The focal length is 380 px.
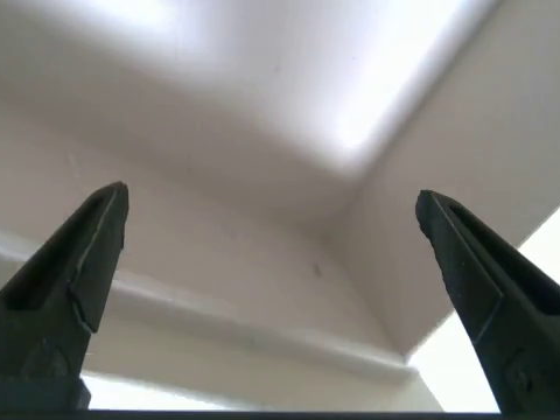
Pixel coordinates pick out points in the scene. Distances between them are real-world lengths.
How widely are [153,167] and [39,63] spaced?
0.317 feet

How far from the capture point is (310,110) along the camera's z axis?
0.294 m

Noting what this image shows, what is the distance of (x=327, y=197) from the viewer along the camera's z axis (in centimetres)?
33.6

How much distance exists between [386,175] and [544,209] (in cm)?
11.9

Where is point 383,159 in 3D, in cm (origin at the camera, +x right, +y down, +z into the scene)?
(8.3, -4.1, 31.9)

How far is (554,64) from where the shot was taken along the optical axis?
223 millimetres

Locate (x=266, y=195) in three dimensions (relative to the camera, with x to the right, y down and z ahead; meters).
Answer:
(-0.012, -0.012, 0.319)

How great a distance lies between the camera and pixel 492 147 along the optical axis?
0.240 metres

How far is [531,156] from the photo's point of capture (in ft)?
0.720

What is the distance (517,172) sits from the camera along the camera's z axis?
223 mm

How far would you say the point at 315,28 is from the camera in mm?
263

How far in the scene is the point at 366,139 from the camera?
317 millimetres

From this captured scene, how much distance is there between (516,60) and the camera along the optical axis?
24.4cm

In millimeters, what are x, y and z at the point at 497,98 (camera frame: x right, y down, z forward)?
(134, -69, 247)

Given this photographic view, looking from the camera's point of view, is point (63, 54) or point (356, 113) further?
point (356, 113)

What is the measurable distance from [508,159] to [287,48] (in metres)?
0.155

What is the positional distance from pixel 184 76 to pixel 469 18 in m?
0.202

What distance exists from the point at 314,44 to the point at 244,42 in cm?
5.0

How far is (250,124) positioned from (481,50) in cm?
16.4

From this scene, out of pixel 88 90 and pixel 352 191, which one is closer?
pixel 88 90
